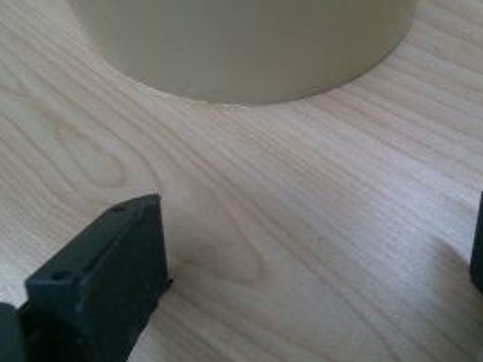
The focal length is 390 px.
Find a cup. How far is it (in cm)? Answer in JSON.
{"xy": [226, 36], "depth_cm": 10.4}
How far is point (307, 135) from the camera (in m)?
0.123
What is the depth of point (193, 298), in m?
0.098
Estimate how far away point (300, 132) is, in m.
0.123
